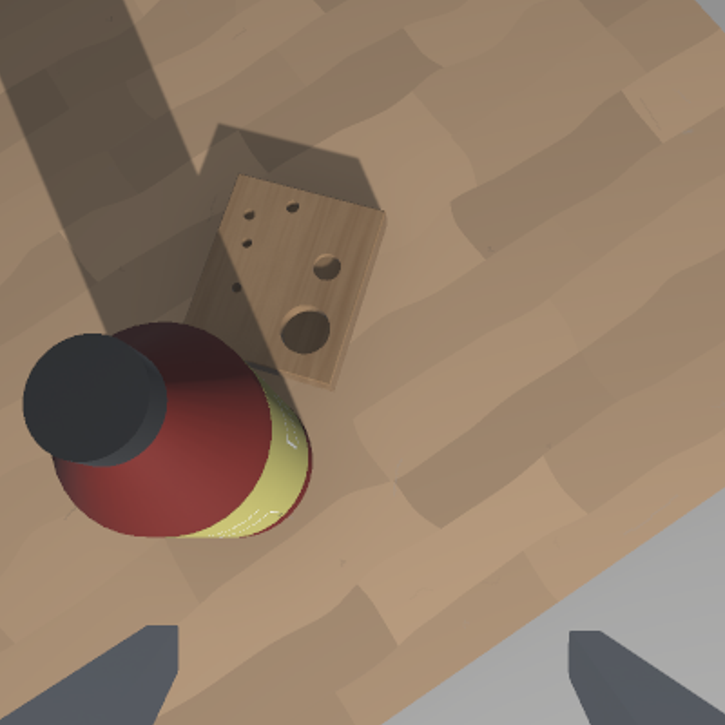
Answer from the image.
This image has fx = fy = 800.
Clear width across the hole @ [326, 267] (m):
0.012
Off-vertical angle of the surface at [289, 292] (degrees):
90
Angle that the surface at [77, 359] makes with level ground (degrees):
0
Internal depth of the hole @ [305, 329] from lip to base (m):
0.010
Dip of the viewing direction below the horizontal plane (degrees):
77
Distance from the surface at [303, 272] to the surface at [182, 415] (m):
0.150
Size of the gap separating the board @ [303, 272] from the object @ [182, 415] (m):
0.009
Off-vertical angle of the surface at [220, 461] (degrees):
29
